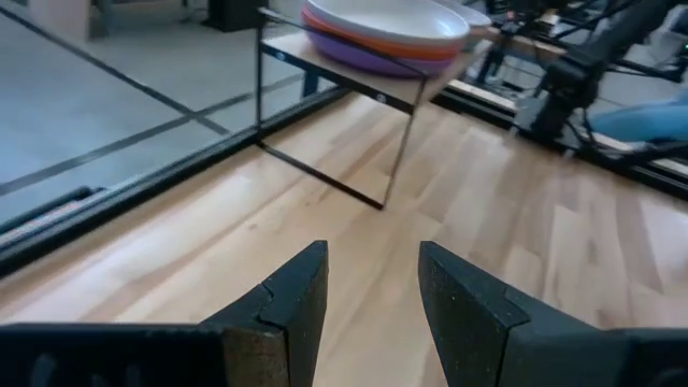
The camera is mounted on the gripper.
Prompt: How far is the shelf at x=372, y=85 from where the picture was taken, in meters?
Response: 0.361 meters.

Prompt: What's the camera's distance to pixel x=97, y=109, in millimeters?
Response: 2057 millimeters.

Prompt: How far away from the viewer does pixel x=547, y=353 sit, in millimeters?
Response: 50 millimeters.

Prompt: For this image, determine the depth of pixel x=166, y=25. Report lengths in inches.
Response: 133.0 inches.

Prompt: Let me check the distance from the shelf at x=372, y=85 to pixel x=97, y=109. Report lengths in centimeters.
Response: 231.0 centimeters.

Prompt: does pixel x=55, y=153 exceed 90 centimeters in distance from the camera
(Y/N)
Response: Y.

